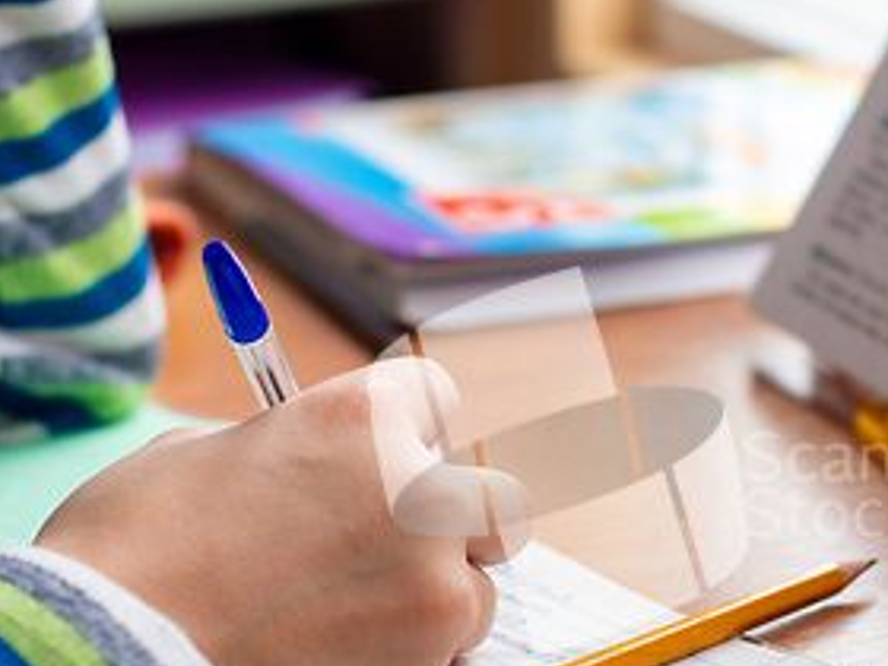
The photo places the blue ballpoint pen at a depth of 0.475 m.
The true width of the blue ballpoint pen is 0.009 m.
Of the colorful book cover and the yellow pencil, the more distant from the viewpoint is the colorful book cover.
